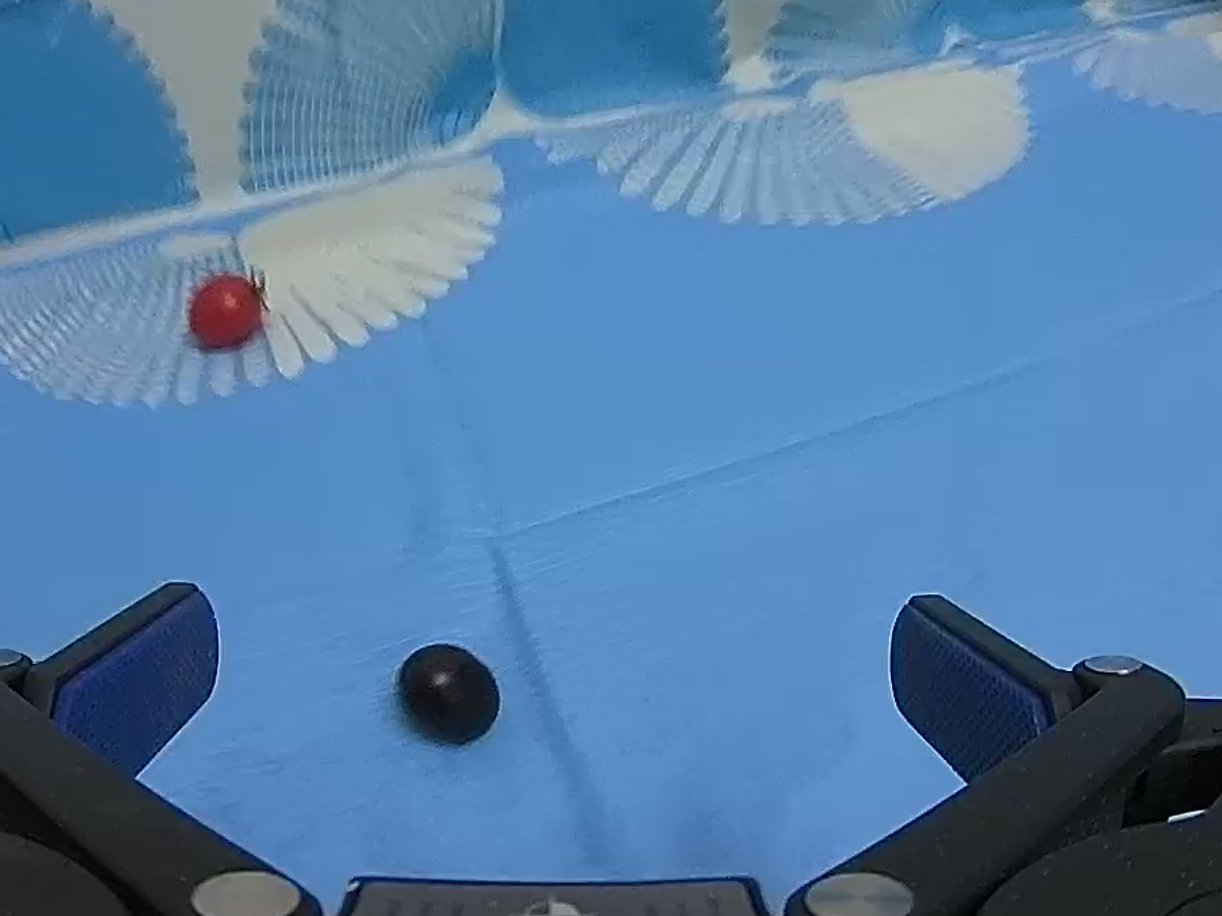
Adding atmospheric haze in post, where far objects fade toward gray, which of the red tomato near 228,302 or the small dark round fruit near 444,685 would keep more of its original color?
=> the small dark round fruit
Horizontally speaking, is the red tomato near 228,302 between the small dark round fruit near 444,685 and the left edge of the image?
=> yes
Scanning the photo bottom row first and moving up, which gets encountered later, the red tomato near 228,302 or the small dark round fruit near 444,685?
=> the red tomato
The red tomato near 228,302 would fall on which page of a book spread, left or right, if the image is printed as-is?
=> left
